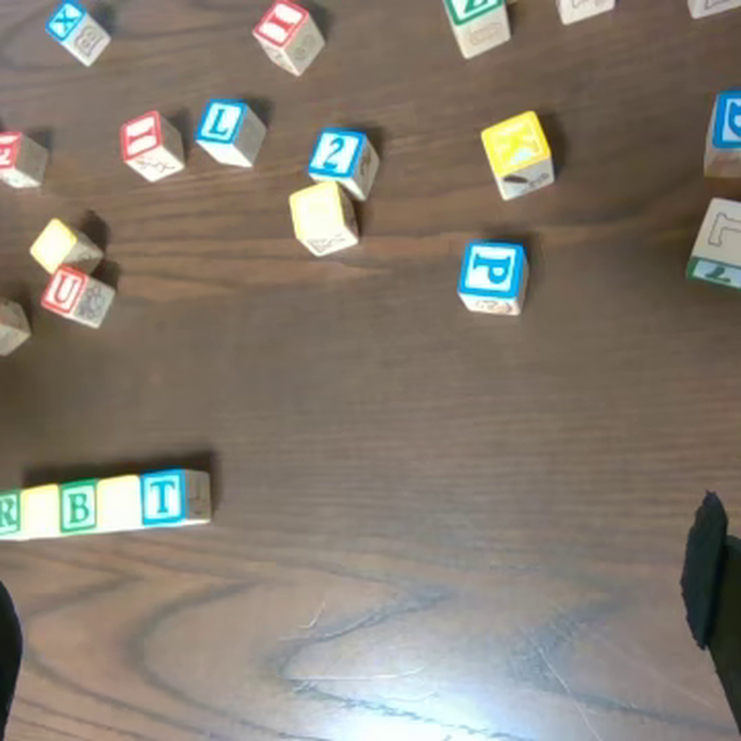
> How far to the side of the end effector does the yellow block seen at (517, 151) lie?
right 4 in
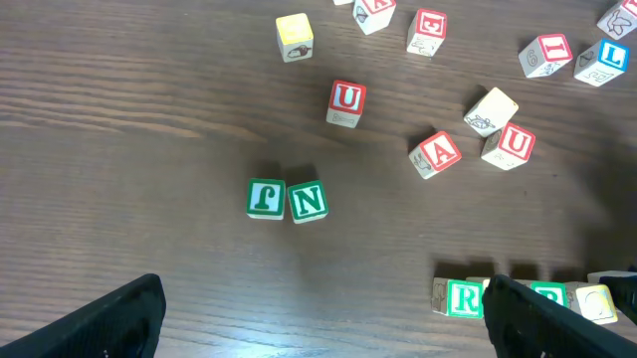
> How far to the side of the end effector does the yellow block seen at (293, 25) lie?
left 1 in
